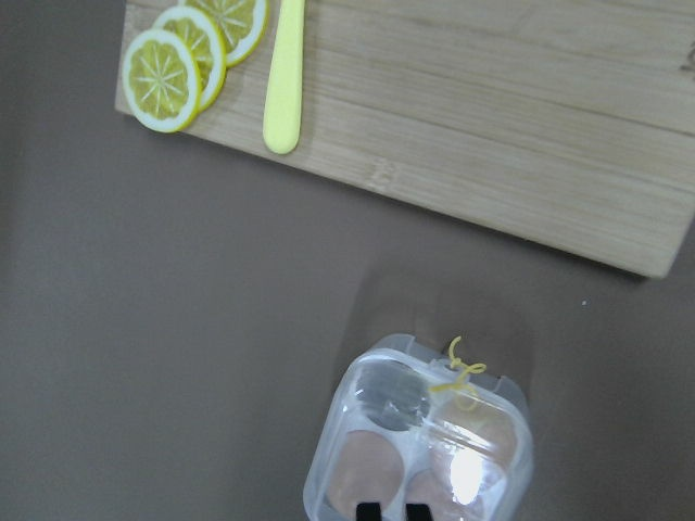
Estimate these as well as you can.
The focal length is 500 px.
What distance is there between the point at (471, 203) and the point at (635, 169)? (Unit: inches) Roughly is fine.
3in
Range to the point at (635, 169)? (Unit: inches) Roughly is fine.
9in
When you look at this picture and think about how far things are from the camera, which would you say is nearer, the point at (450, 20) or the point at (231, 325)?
the point at (450, 20)
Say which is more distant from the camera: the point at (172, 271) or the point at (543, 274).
the point at (172, 271)
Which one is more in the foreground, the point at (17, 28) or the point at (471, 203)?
the point at (471, 203)
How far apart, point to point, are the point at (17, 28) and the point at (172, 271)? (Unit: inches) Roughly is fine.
8in
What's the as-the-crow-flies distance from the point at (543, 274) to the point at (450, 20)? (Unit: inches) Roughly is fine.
5in
